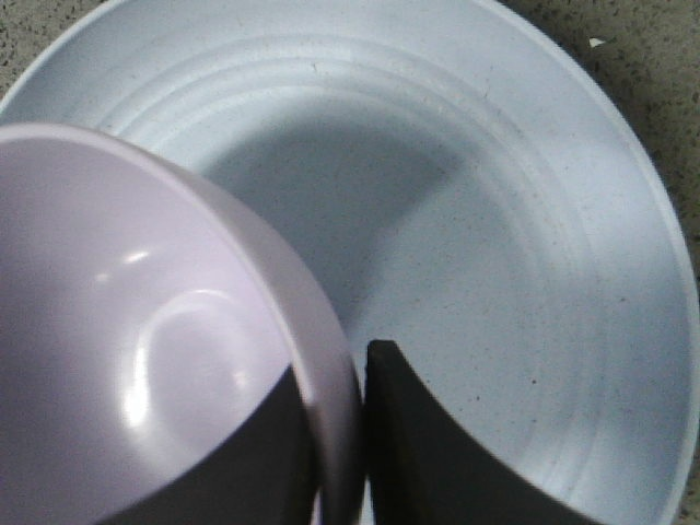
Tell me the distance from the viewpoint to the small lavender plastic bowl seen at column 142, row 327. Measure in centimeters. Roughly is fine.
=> I'd say 17 cm.
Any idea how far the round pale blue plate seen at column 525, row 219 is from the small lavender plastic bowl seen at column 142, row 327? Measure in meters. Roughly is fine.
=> approx 0.12 m
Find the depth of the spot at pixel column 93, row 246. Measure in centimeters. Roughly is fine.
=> Close to 15 cm.
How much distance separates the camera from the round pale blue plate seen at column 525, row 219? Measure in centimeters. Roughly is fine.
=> 17 cm or so.
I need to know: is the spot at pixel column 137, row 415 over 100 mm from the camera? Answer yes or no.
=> yes
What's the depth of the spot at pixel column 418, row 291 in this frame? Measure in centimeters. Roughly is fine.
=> Approximately 17 cm.
